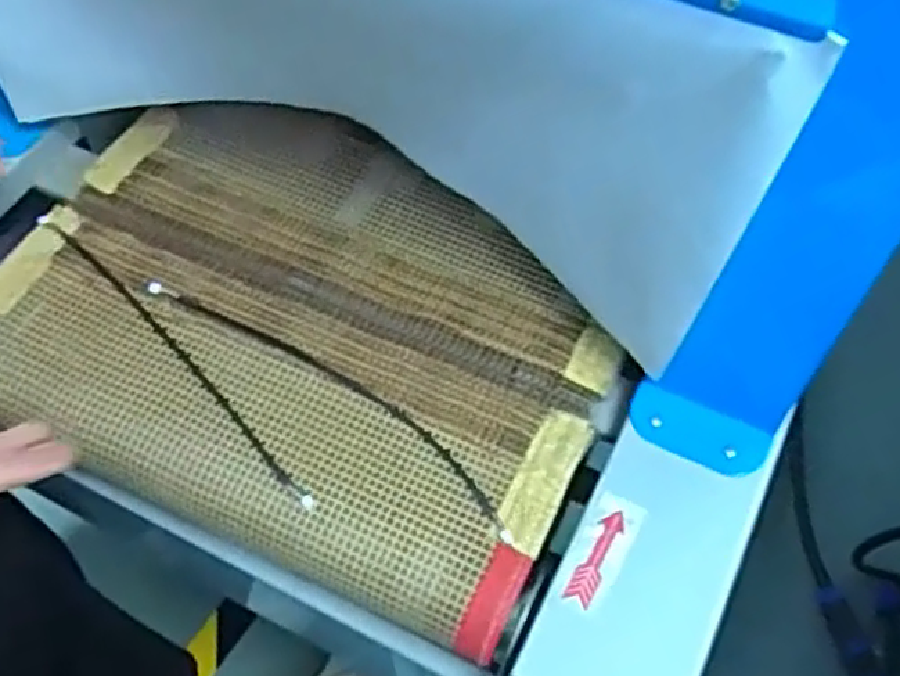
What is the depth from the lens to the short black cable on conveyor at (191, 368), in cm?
58.4
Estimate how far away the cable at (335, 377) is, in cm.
56.2
